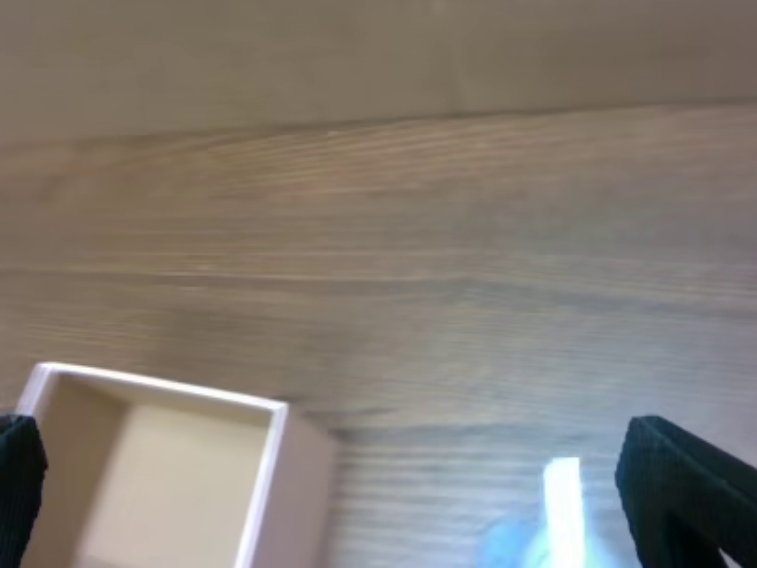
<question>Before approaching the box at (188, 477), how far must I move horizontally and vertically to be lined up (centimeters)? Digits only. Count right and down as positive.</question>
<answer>[-10.0, 27.9]</answer>
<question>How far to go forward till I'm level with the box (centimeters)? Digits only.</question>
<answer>25.7</answer>
